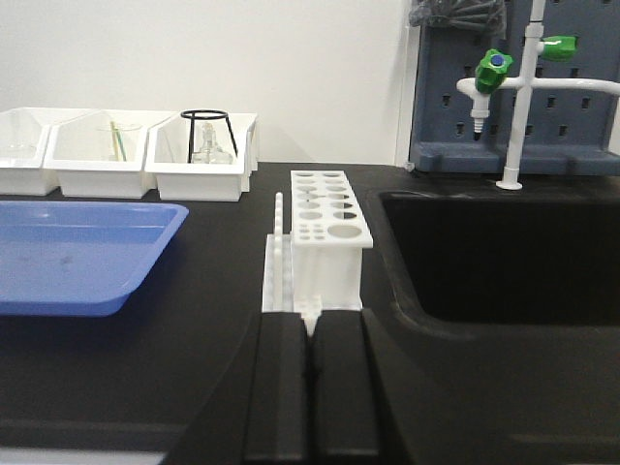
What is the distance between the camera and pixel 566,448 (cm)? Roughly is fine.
34
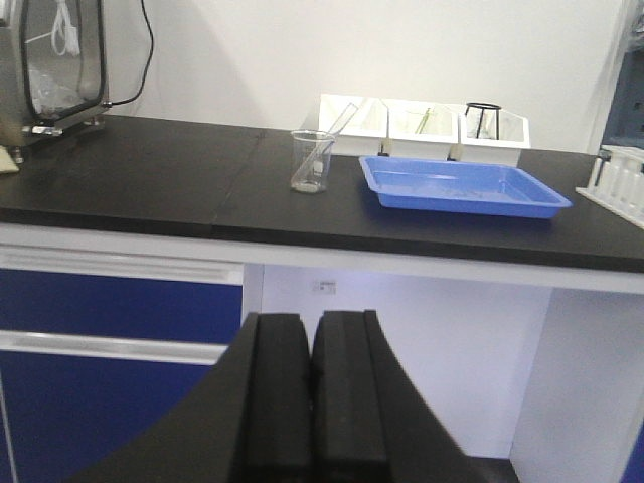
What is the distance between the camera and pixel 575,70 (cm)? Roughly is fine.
131
